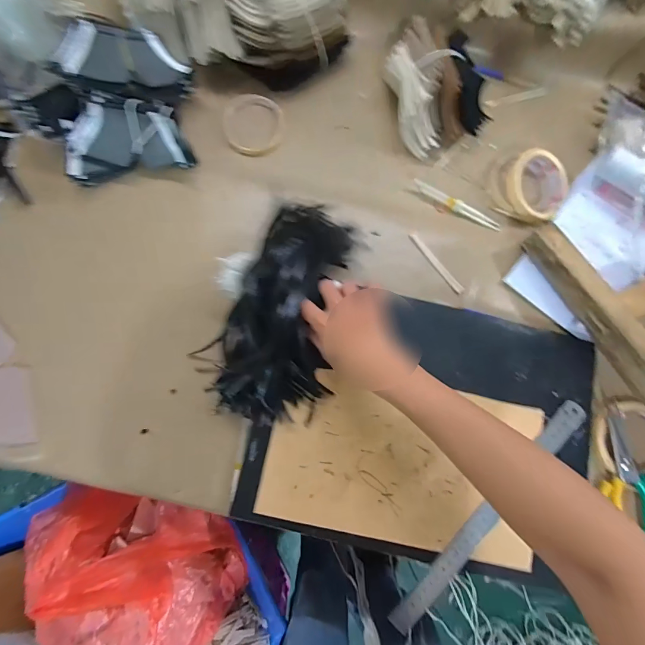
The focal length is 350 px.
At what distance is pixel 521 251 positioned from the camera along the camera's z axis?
48.4cm

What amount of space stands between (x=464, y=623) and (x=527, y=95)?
1311 mm

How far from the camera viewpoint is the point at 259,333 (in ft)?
1.296

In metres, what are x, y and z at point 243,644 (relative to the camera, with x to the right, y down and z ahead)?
(-0.154, 0.624, 0.681)

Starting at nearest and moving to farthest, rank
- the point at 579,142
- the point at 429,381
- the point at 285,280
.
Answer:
the point at 429,381 → the point at 285,280 → the point at 579,142

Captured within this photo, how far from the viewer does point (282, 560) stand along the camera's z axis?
3.437 ft

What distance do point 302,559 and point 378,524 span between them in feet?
1.664

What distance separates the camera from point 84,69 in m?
0.408

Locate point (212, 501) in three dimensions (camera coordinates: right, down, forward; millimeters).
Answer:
(-133, 218, 427)

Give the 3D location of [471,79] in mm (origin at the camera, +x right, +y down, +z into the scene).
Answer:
(188, -306, 443)

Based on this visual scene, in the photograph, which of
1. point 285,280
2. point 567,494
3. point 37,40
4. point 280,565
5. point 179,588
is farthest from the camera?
point 280,565

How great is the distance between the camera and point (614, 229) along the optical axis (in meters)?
0.468

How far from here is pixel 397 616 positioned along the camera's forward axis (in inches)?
14.96

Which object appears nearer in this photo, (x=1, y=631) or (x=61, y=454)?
(x=61, y=454)

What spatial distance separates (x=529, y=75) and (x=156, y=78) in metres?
0.544

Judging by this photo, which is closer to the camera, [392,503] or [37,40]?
[392,503]

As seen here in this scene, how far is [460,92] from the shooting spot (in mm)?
445

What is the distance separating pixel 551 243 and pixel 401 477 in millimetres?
338

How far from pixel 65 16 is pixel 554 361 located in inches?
29.80

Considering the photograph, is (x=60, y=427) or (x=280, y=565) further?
(x=280, y=565)

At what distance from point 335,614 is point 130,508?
41.7 cm

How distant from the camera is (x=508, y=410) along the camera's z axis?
42.2 cm

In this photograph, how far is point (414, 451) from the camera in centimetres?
41.5
